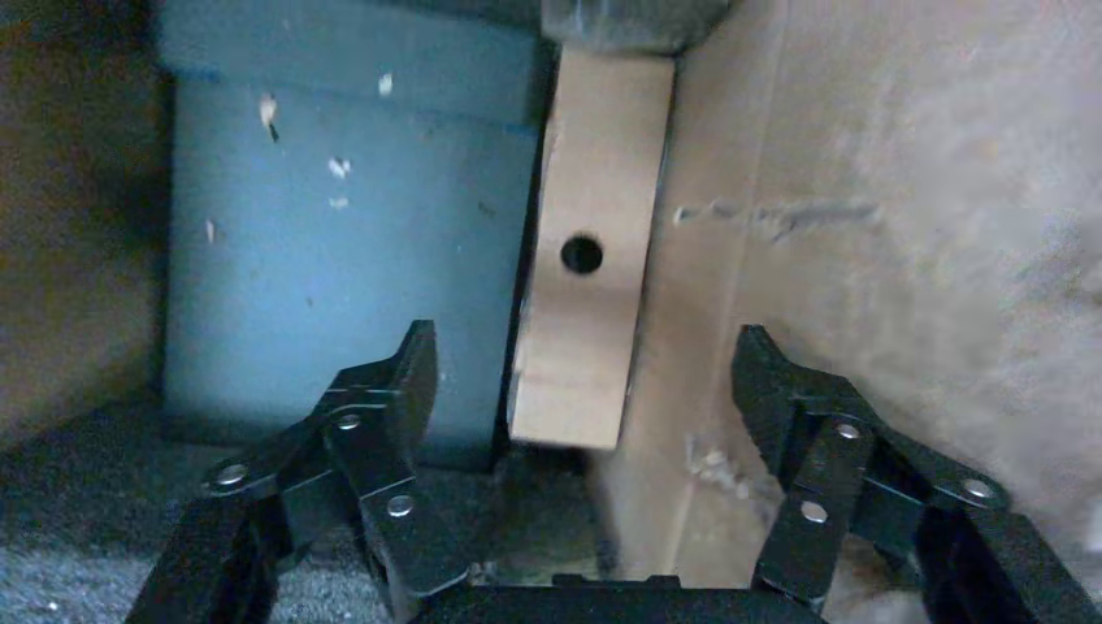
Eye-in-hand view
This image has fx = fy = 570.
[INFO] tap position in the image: Not found
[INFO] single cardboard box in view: True
